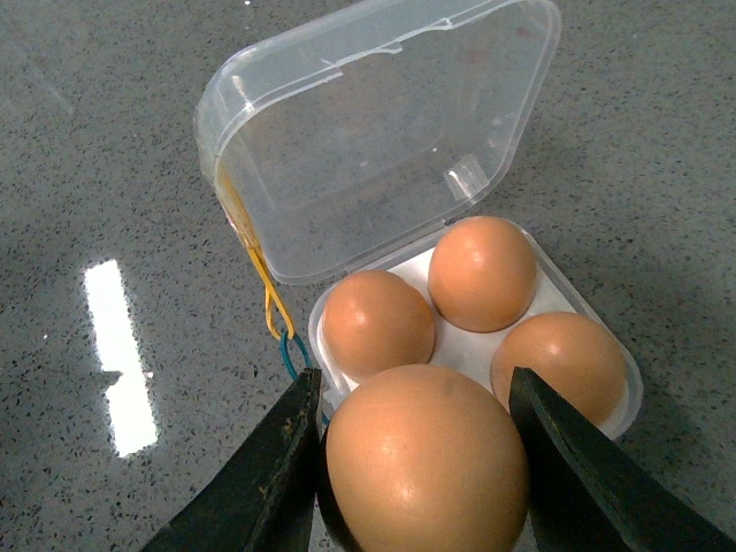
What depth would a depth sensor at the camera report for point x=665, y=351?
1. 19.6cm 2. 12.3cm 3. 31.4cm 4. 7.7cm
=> 1
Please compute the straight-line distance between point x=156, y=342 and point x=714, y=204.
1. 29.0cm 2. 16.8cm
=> 1
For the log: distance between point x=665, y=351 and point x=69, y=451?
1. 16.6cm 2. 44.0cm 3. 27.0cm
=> 3
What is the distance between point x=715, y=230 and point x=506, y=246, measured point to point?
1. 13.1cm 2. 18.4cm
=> 1
